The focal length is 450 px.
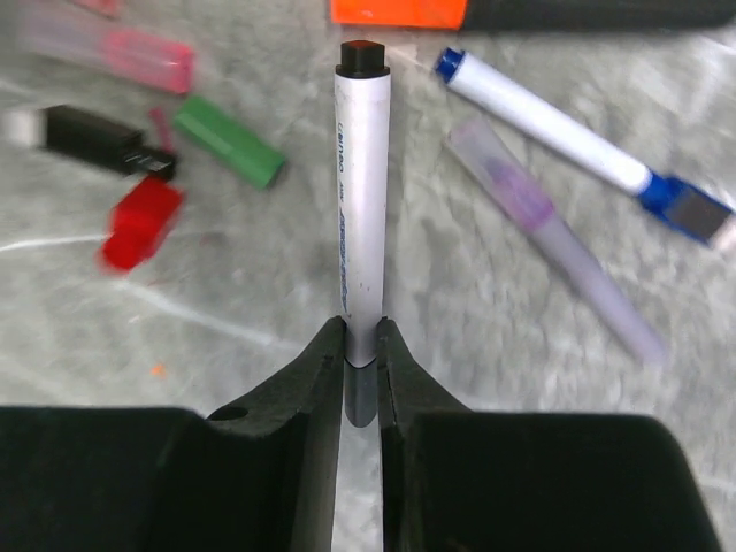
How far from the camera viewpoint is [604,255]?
0.157 meters

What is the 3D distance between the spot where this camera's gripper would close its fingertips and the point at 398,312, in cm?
2.1

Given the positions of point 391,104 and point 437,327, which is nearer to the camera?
point 391,104

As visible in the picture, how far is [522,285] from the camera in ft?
0.528

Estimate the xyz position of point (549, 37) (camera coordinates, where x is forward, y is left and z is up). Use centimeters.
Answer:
(12.4, -4.8, 6.5)

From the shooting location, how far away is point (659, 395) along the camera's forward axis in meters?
0.187

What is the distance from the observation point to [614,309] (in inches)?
6.31

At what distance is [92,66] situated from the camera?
0.118m

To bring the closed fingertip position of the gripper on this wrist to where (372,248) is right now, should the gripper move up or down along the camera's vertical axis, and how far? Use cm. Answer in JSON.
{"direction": "up", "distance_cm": 2.5}

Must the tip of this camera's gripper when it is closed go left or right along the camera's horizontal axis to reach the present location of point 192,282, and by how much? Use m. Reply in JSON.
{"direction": "left", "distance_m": 0.059}

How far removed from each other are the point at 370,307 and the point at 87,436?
97mm

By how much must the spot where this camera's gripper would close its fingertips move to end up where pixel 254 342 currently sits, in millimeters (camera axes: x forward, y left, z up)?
(20, 40, -7)

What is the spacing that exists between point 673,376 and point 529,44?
5.68 inches

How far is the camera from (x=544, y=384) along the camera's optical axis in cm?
18.3

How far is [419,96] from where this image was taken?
0.130 metres

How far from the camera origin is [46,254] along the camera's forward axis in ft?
0.494

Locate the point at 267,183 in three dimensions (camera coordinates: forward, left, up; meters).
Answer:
(0.130, 0.031, 0.026)

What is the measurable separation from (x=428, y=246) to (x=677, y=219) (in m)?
0.077

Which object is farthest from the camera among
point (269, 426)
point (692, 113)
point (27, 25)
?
point (692, 113)

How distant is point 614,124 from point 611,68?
0.016m

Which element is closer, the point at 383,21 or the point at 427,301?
the point at 383,21

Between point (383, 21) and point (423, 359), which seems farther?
point (423, 359)

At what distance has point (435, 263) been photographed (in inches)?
6.14

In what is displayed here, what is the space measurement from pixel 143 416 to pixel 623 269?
0.164 m

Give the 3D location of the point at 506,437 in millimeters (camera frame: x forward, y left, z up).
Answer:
(33, -10, -12)

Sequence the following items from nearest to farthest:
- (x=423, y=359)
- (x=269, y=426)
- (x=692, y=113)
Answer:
(x=269, y=426), (x=692, y=113), (x=423, y=359)

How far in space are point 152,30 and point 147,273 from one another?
7.6 centimetres
